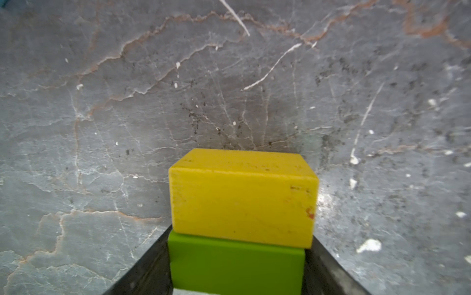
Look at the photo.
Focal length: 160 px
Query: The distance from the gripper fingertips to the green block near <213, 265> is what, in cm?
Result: That's about 2.6 cm.
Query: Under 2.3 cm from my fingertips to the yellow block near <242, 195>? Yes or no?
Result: No
